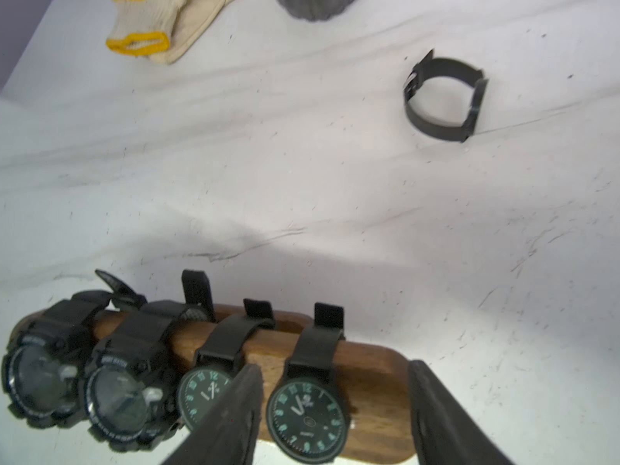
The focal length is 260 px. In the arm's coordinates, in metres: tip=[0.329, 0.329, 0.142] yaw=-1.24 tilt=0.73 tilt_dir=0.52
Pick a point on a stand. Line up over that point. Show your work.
Stand: pixel (370, 363)
Spot straight below the gripper: (344, 355)
Offset right in the picture ≈ 0.013 m
Offset up in the picture ≈ -0.002 m
Picture right, in the arm's axes = (cos(yaw), sin(yaw)) = (cos(-1.24), sin(-1.24)) = (0.325, -0.946)
Picture up, in the arm's axes = (-sin(yaw), cos(yaw)) = (0.946, 0.325)
Move = offset right · picture right + offset up · picture up = 0.013 · (0.325, -0.946) + (-0.002) · (0.946, 0.325) = (0.002, -0.013) m
New position = tip + move = (0.329, 0.329) + (0.002, -0.013) = (0.331, 0.316) m
Length of the move = √(0.002² + (-0.013)²) = 0.013 m
Lined up to begin with (within 0.02 m)? 0.013 < 0.02, so yes
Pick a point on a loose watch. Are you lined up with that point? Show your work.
Loose watch: pixel (444, 99)
Spot straight below the gripper: (344, 355)
Offset right in the picture ≈ 0.082 m
Offset up in the picture ≈ 0.191 m
Picture right, in the arm's axes = (cos(yaw), sin(yaw)) = (cos(-1.24), sin(-1.24)) = (0.325, -0.946)
Picture up, in the arm's axes = (-sin(yaw), cos(yaw)) = (0.946, 0.325)
Move = offset right · picture right + offset up · picture up = 0.082 · (0.325, -0.946) + 0.191 · (0.946, 0.325) = (0.207, -0.015) m
New position = tip + move = (0.329, 0.329) + (0.207, -0.015) = (0.536, 0.314) m
Length of the move = √(0.207² + (-0.015)²) = 0.208 m
Lined up (within 0.02 m)? 0.208 ≥ 0.02, so no
